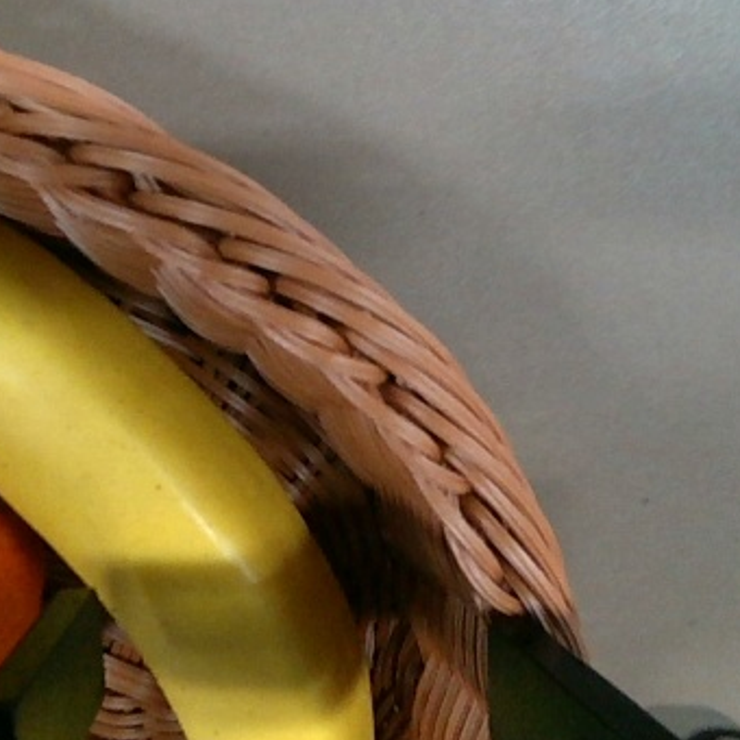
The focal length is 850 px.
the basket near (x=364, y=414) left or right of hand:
Right.
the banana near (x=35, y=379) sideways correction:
4 centimeters to the left.
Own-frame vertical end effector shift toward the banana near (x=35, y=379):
Up.
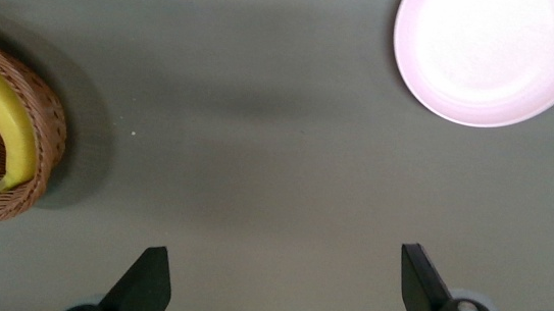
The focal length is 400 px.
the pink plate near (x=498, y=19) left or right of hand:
Right.
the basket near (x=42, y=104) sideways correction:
31 centimeters to the left.
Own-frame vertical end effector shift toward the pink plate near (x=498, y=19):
Up.
